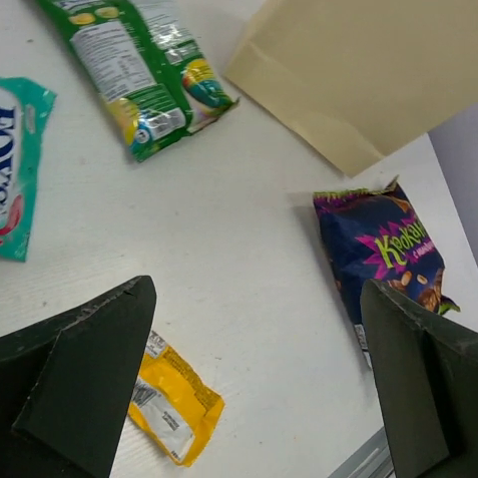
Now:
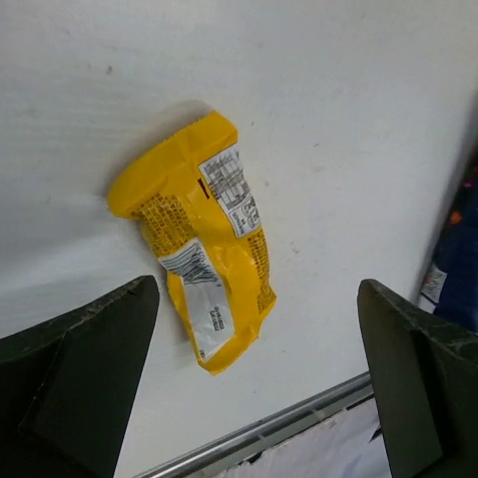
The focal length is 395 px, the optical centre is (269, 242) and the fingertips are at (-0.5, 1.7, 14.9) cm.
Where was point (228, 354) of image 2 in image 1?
[196, 448]
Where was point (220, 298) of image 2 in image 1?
[164, 403]
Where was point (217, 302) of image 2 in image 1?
[164, 407]
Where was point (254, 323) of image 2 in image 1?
[204, 416]
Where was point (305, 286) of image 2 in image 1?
[244, 380]
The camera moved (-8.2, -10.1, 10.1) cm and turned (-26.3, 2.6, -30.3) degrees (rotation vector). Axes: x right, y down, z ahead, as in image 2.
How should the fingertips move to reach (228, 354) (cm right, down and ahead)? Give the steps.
In image 1: (196, 448)
Lens distortion: small
Corrected for the turn = (196, 448) rotated by (26.3, -2.6, 30.3) degrees = (144, 197)
Shift in y = 197 - 354 = -157 px
Pixels from centre = 197 - 242 = -45 px
Depth = (focal length × move down - pixels from centre × move ahead) / shift = (395 × (-10.1) - (-45) × 10.1) / (-157) = (-3989.5 - (-454.5)) / (-157) = -3535 / (-157) = 22.5 cm
Right of the camera = (x - centre x) × depth / focal length = (228 - 269) × 22.5 / 395 = -2.3 cm
Down from the camera = (y - centre y) × depth / focal length = (354 - 242) × 22.5 / 395 = 6.4 cm
From the fingertips = (right, down, depth) - fingertips = (-2.3, 6.4, 22.5) - (-0.5, 1.7, 14.9) = (-1.8, 4.7, 7.6) cm
Would closing now pinch that exact spot? no
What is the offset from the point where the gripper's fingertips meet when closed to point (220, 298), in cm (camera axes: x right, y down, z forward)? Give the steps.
In image 1: (164, 403)
Lens distortion: small
Corrected for the turn = (164, 403) rotated by (26.3, -2.6, 30.3) degrees = (131, 146)
Shift in y = 146 - 298 = -152 px
Pixels from centre = 146 - 242 = -96 px
Depth = (focal length × move down - pixels from centre × move ahead) / shift = (395 × (-10.1) - (-96) × 10.1) / (-152) = (-3989.5 - (-969.6)) / (-152) = -3019.9 / (-152) = 19.9 cm
Right of the camera = (x - centre x) × depth / focal length = (220 - 269) × 19.9 / 395 = -2.5 cm
Down from the camera = (y - centre y) × depth / focal length = (298 - 242) × 19.9 / 395 = 2.8 cm
From the fingertips = (right, down, depth) - fingertips = (-2.5, 2.8, 19.9) - (-0.5, 1.7, 14.9) = (-2.0, 1.1, 5.0) cm
Would closing now pinch that exact spot? no
